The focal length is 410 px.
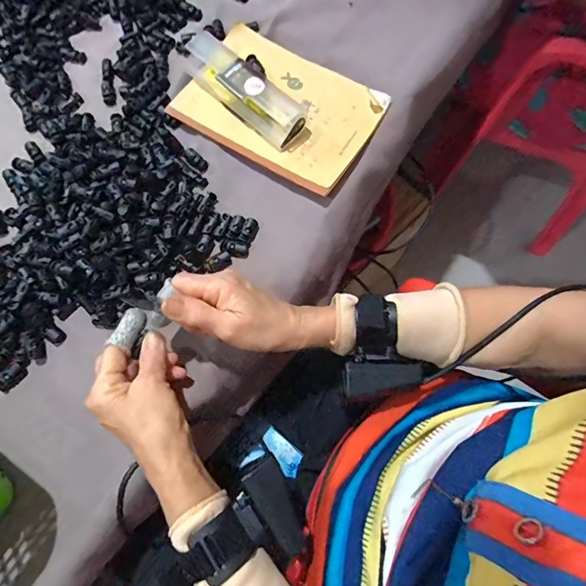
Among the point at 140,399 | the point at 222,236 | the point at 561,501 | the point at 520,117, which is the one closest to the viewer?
the point at 561,501

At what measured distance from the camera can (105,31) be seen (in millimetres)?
501

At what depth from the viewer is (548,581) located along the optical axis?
0.620 ft

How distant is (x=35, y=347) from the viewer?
0.374 metres

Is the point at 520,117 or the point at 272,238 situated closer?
the point at 272,238

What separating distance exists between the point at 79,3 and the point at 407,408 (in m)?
0.600

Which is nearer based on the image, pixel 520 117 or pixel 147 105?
pixel 147 105

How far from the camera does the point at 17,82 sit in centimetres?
46.7

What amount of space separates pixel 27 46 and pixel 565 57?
677 mm

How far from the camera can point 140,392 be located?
0.999 feet

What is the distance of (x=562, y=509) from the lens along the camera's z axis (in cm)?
21.0

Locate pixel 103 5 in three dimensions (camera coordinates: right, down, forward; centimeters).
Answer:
(-23.2, -35.2, 49.9)

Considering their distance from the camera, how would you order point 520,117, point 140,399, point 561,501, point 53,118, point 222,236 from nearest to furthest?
point 561,501
point 140,399
point 222,236
point 53,118
point 520,117

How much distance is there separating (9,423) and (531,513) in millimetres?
405

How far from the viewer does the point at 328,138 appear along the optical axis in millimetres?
439

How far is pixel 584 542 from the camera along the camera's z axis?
19.4 centimetres

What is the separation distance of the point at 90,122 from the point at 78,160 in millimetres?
64

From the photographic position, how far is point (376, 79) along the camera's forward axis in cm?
47.7

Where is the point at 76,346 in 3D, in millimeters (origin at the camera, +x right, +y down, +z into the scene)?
(-206, 51, 387)

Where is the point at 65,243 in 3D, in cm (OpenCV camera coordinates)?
(-21.5, -4.7, 38.5)

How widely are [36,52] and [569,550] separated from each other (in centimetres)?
65.6

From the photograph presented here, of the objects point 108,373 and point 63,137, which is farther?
point 63,137

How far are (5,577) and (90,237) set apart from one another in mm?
290
